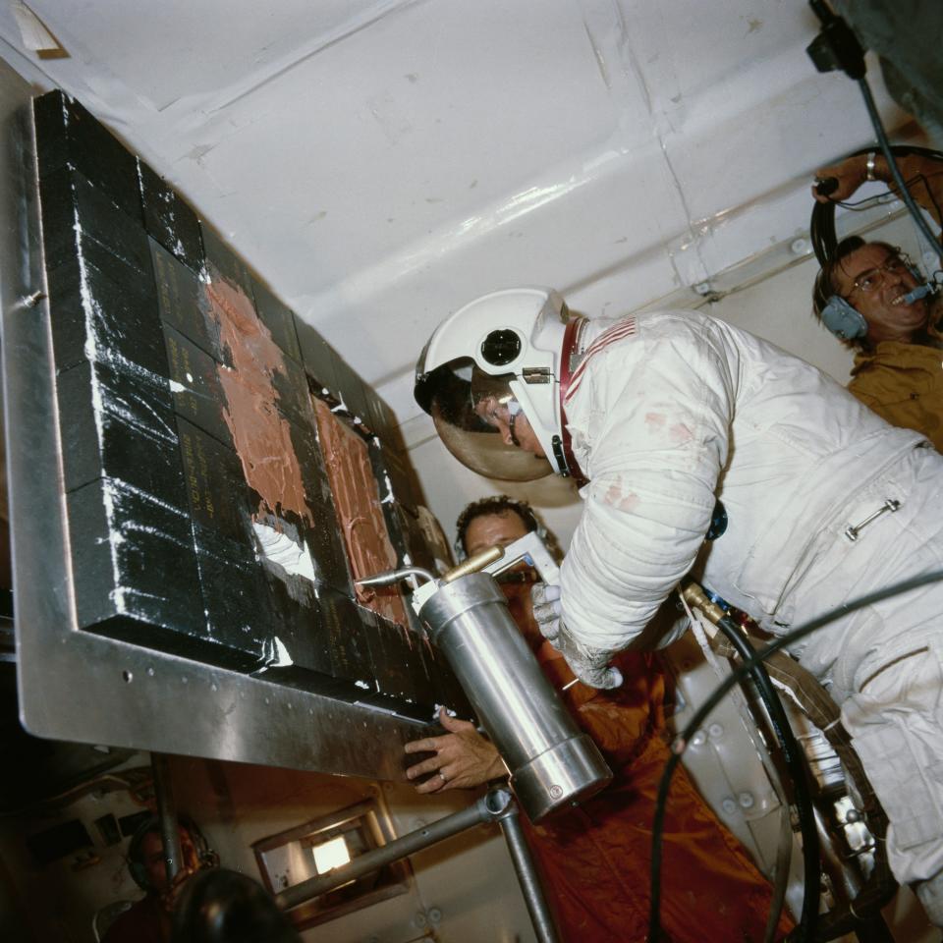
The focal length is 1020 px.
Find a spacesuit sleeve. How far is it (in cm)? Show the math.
Pixel: (646, 475)
Edges: (605, 649), (682, 319)
Size in the image = √((682 - 605)² + (649 - 319)²) = 339 px
Real size ≈ 44.7 cm
Distance from the camera = focal length × real size / size in the image = 1020 × 44.7 / 339 = 134.5 cm
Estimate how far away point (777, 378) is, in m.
1.453
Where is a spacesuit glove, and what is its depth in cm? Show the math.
Pixel: (569, 644)
Edges: (530, 590), (609, 687)
Size in the image = √((609 - 530)² + (687 - 590)²) = 125 px
Real size ≈ 18.7 cm
Distance from the camera = focal length × real size / size in the image = 1020 × 18.7 / 125 = 152.6 cm
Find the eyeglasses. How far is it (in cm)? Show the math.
Pixel: (880, 272)
Edges: (849, 292), (909, 258)
Size in the image = √((909 - 849)² + (292 - 258)²) = 69 px
Real size ≈ 14.3 cm
Distance from the camera = focal length × real size / size in the image = 1020 × 14.3 / 69 = 211.4 cm
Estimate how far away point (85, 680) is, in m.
1.079
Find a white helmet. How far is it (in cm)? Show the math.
Pixel: (500, 380)
Edges: (498, 292), (500, 478)
Size in the image = √((500 - 498)² + (478 - 292)²) = 186 px
Real size ≈ 31.3 cm
Distance from the camera = focal length × real size / size in the image = 1020 × 31.3 / 186 = 171.6 cm
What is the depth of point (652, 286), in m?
2.141
